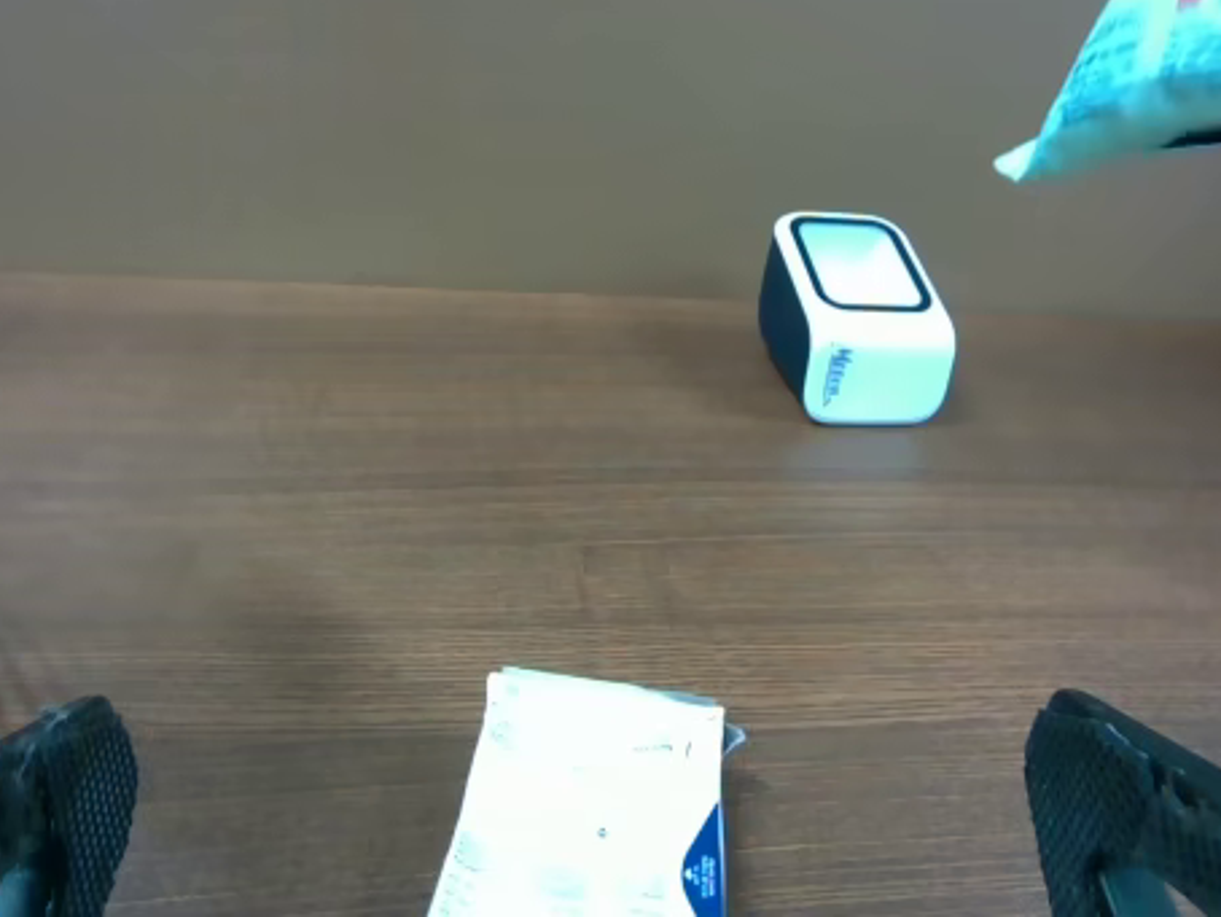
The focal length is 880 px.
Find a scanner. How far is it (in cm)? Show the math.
Position in the image: (859, 318)
Opposite edges: (759, 320), (950, 320)
Size in pixels = 950 - 759 = 191 px
True size ~ 11.3 cm
Depth = focal length * true size / size in pixels = 880 * 11.3 / 191 = 52.1 cm
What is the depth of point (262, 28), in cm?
51.5
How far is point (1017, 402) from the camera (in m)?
0.551
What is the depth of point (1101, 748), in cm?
8.2
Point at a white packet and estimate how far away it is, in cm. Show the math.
Position in the image: (598, 797)
Opposite edges: (467, 791), (724, 815)
Size in pixels = sqrt((724 - 467)**2 + (815 - 791)**2) = 258 px
True size ~ 7.5 cm
Depth = focal length * true size / size in pixels = 880 * 7.5 / 258 = 25.6 cm
